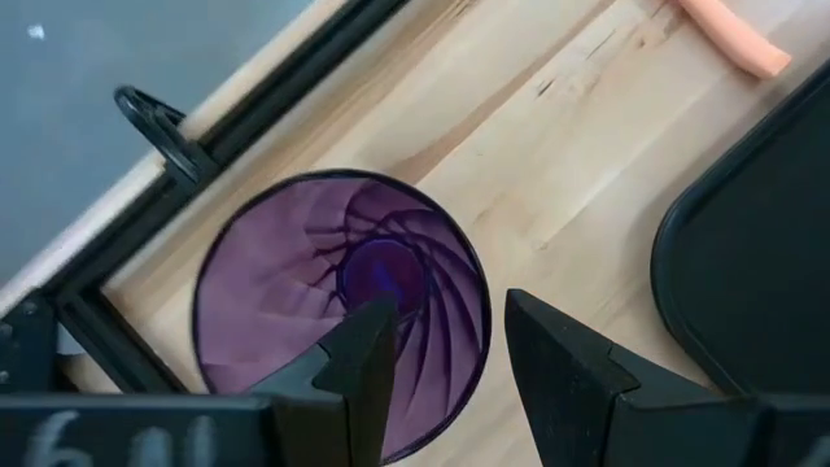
Prompt: Does the end effector need a leftward or rightward shift to align with the black frame rail?
Response: left

Prompt: Robot, how far forward along the approach axis is the black frame rail from your fingertips? Report lengths in mm.
Response: roughly 143 millimeters

